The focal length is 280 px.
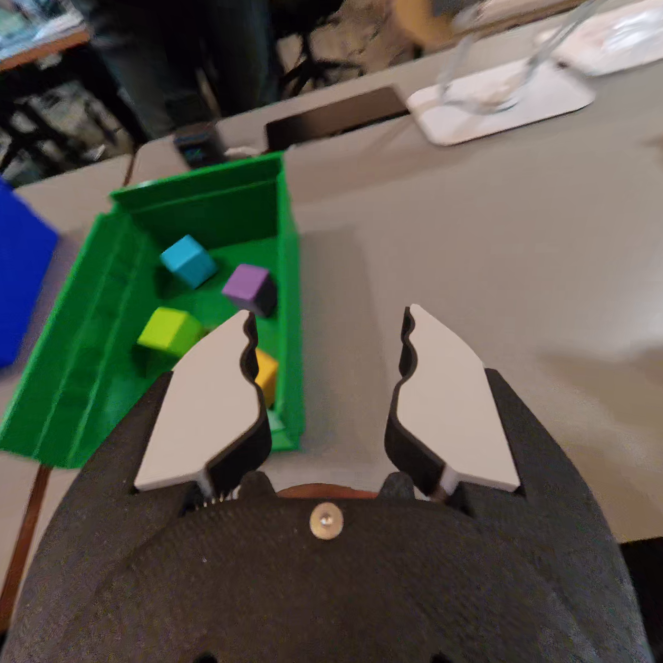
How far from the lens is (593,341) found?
0.828 ft

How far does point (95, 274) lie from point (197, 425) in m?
0.310

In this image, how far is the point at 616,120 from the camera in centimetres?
37.4

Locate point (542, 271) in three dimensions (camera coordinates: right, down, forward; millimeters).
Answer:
(222, -63, 293)

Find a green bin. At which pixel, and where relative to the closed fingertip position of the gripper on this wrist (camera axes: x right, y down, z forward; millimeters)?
[288,323], offset (-32, 3, 76)

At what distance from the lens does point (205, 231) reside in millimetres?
361

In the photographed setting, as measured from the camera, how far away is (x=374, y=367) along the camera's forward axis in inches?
10.94

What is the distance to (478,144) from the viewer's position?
1.320 ft

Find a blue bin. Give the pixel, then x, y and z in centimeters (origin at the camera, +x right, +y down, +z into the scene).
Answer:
(21, 272), at (-45.9, -8.7, 41.2)

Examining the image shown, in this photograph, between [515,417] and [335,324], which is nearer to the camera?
[515,417]

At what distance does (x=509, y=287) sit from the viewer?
0.957ft

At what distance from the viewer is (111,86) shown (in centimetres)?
155.3

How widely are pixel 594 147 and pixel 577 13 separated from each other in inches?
6.51

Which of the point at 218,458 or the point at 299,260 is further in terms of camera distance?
the point at 299,260

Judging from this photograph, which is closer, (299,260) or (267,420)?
(267,420)

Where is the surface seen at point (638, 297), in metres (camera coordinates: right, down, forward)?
(0.290, -0.032, 0.263)

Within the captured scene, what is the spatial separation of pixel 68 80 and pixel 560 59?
1.951 meters

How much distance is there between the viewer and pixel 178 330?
285 mm

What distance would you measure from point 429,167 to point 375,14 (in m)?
3.328
